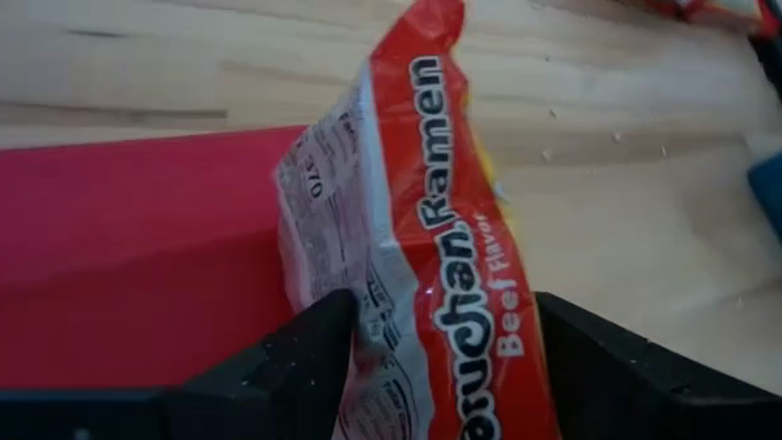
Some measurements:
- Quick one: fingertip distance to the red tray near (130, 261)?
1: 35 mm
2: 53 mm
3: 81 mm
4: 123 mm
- 4
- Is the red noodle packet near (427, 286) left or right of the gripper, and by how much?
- Left: 5 mm.
